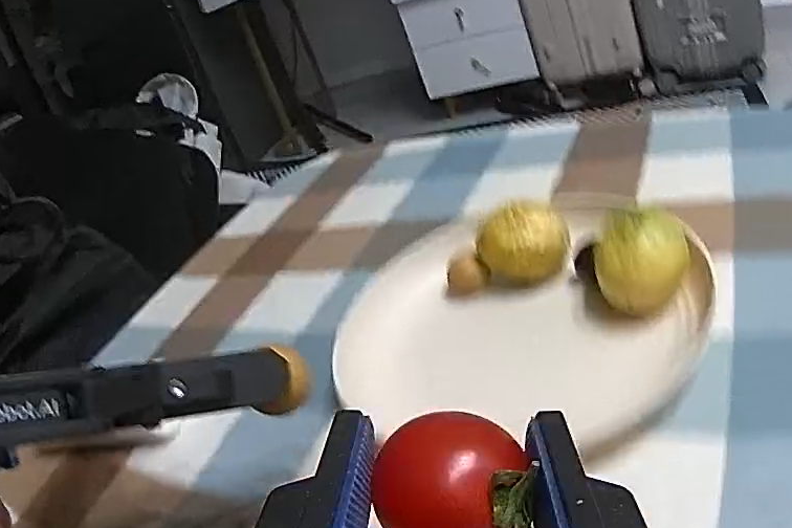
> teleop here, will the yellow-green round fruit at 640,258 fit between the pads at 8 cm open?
Yes.
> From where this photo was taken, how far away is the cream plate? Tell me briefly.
Approximately 33.6 cm.
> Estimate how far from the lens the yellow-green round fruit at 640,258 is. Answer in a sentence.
Its depth is about 30.7 cm.
